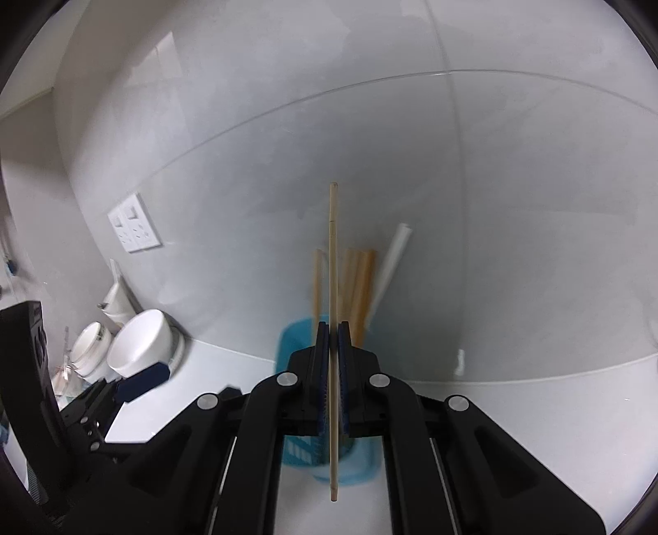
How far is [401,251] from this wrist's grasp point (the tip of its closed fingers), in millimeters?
90

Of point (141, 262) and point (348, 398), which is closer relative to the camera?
point (348, 398)

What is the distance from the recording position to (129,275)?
0.439 m

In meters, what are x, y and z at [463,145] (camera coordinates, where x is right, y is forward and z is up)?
(0.082, 0.134, 0.079)

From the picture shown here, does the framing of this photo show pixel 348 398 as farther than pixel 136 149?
No

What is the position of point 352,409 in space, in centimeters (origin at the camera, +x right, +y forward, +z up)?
(0.5, 7.0, -4.4)

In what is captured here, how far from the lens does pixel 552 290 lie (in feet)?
0.537

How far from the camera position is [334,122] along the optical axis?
0.500ft

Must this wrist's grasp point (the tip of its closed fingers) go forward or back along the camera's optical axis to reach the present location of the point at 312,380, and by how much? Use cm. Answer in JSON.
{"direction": "back", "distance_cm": 4.8}

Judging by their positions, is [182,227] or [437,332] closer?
[437,332]

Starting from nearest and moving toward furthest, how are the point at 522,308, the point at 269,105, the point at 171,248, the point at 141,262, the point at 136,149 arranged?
the point at 269,105 < the point at 522,308 < the point at 136,149 < the point at 171,248 < the point at 141,262

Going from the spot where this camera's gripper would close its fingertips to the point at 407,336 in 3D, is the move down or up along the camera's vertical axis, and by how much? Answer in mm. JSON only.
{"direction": "down", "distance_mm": 35}

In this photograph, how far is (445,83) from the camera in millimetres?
113

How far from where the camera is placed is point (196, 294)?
1.155 feet

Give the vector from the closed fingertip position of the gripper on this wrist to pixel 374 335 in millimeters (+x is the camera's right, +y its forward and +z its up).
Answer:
(42, 141, -37)

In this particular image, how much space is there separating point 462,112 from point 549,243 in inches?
4.71

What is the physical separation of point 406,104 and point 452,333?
0.689ft

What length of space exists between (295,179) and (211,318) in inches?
11.91

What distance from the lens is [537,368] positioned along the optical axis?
22.2 cm

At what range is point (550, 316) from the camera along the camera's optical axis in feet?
0.583

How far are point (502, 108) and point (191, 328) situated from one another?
57.1 cm

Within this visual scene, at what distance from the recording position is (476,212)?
157 mm

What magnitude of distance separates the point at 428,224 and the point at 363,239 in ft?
0.175

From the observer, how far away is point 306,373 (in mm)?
85

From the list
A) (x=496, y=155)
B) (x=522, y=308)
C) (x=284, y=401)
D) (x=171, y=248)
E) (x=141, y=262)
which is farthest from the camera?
(x=141, y=262)

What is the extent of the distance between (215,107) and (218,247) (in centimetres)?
15.5

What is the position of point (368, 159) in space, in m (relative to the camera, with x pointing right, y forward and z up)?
(0.023, 0.162, 0.075)
